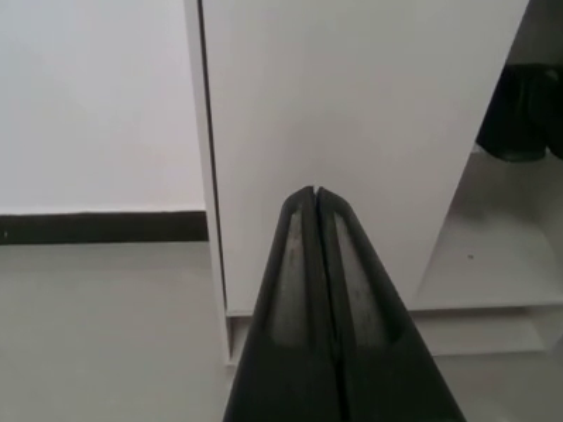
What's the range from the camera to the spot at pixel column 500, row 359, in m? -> 0.647 m
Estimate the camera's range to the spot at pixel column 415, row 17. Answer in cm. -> 30.6 cm
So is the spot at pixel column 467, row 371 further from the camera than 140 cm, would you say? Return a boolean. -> false
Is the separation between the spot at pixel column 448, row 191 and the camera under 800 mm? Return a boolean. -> true
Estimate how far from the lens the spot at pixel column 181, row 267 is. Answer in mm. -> 692 mm
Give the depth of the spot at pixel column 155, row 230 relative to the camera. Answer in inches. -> 27.5 in
